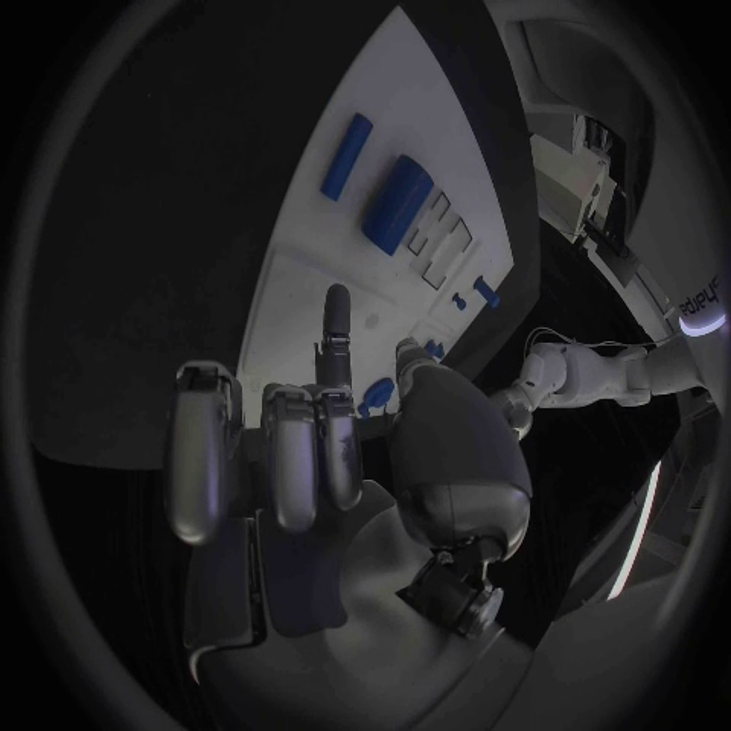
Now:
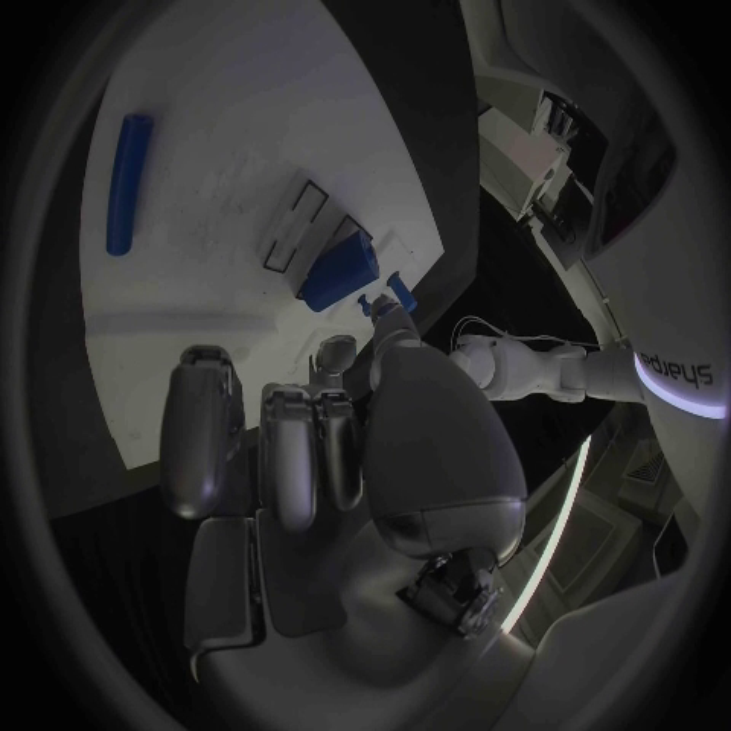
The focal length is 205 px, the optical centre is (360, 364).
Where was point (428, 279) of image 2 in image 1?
[504, 288]
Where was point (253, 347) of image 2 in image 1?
[380, 317]
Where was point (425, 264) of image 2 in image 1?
[500, 275]
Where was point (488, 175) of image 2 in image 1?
[543, 205]
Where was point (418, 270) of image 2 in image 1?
[495, 277]
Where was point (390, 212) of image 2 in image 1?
[479, 224]
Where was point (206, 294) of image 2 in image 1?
[360, 259]
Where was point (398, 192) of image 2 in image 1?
[484, 208]
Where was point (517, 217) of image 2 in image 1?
[571, 239]
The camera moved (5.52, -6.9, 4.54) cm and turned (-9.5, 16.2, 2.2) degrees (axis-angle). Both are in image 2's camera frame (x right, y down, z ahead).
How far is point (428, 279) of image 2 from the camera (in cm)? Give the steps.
Match in image 1: (504, 288)
Lens distortion: too large to triangulate
Estimated depth ≈ 37.2 cm
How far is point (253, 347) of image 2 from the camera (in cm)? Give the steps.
Match in image 1: (380, 317)
Lens distortion: too large to triangulate
Estimated depth ≈ 17.6 cm
